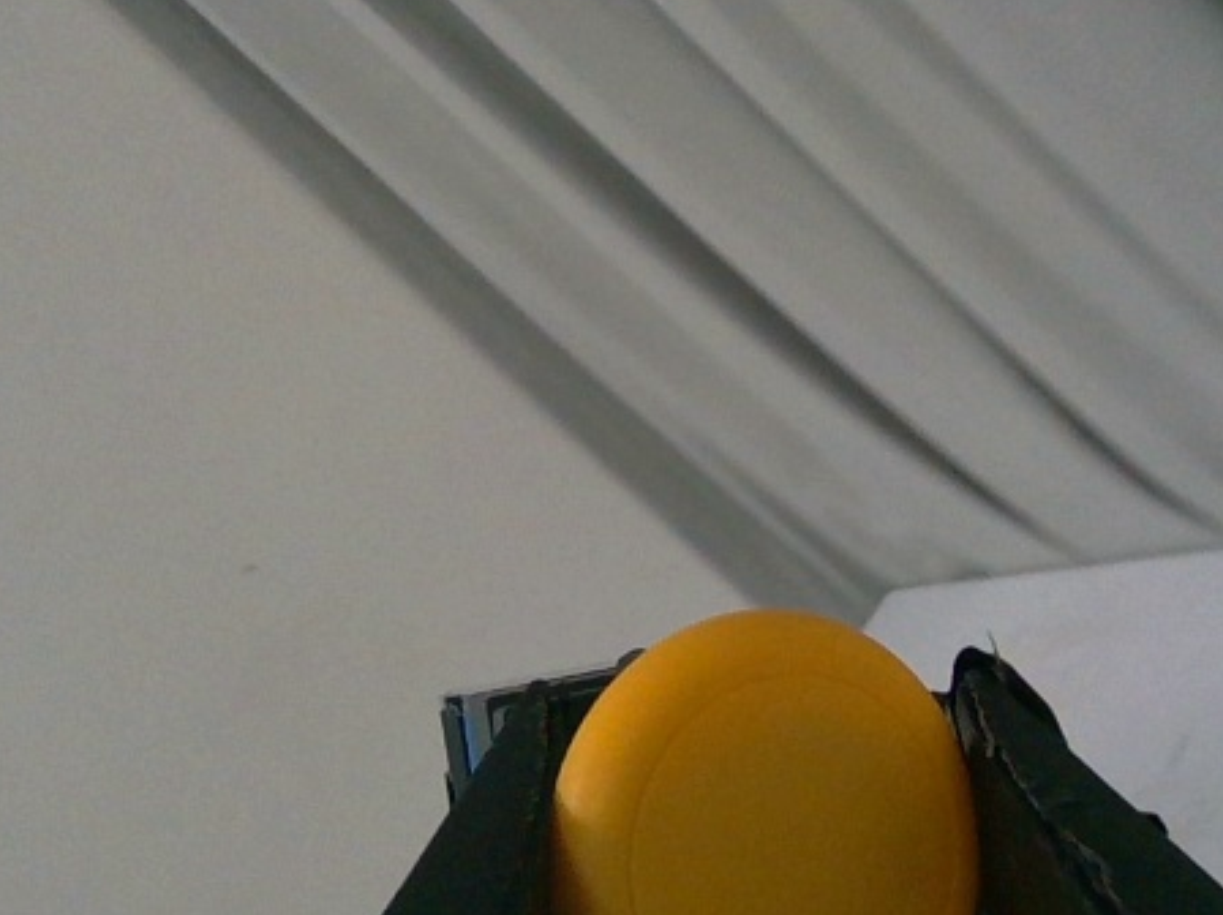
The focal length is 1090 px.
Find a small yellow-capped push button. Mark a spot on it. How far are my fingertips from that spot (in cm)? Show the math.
Where the fingertips would meet: pixel (710, 698), depth: about 10.0 cm
Small yellow-capped push button: pixel (766, 821), depth: about 8.2 cm
Ahead = object depth - fingertip depth = 8.2 - 10.0 = -1.8 cm
Right of the fingertips: about 0.3 cm
Down from the fingertips: about 0.5 cm
Distance = sqrt(ahead^2 + right^2 + down^2) = sqrt((-1.8)^2 + 0.3^2 + 0.5^2) = 1.9 cm
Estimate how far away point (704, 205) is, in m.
0.611
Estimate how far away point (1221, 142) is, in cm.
39.5
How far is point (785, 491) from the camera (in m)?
0.871
